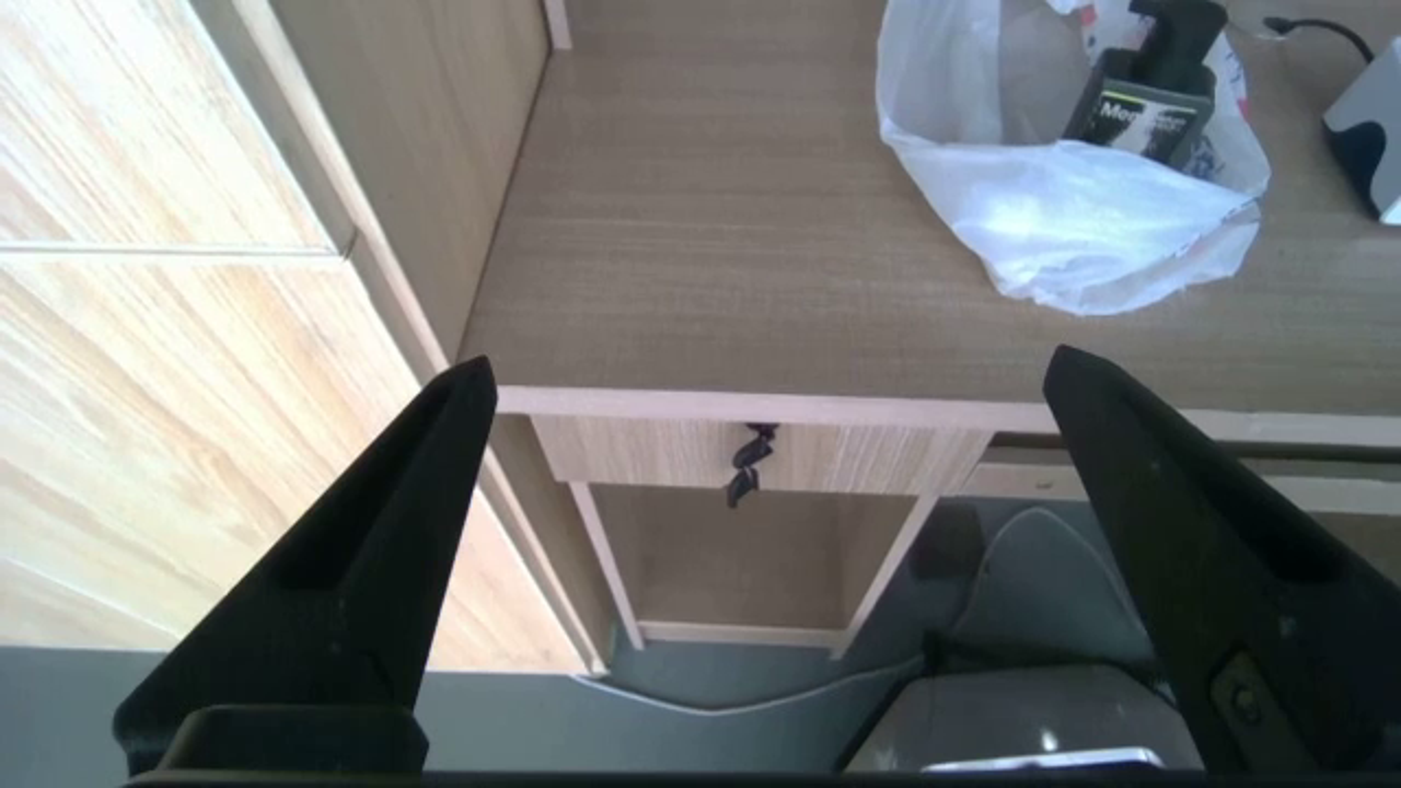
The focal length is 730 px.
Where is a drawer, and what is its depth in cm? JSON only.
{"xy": [835, 458], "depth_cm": 47.2}
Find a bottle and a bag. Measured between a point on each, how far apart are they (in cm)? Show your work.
Bottle: pixel (1145, 108), depth ~ 38.7 cm
Bag: pixel (1097, 230), depth ~ 38.1 cm
Gap in the image plane ~ 7.4 cm
Depth gap = 38.7 - 38.1 = 0.6 cm
Straight-line distance = sqrt(gap in the image plane**2 + depth gap**2) = sqrt(7.4**2 + 0.6**2) = 7.4 cm
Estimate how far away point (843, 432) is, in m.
0.442
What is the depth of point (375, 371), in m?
0.358
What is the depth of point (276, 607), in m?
0.079
